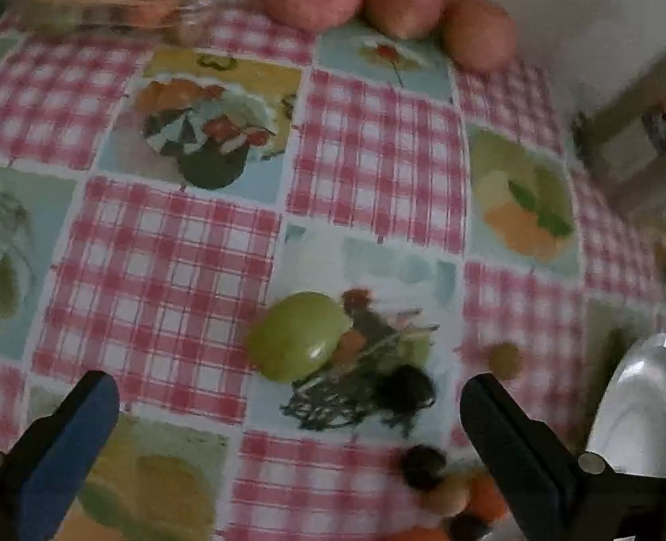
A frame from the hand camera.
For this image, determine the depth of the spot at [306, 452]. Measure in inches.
8.2 in, roughly.
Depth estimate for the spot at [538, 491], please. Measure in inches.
I'd say 2.8 in.
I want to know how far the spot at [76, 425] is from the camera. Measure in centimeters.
Looks like 7.5 cm.
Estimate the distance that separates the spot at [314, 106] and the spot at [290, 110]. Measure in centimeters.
1.8 cm or so.
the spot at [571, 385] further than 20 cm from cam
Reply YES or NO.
YES
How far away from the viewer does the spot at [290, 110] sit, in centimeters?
That's 26.1 cm.
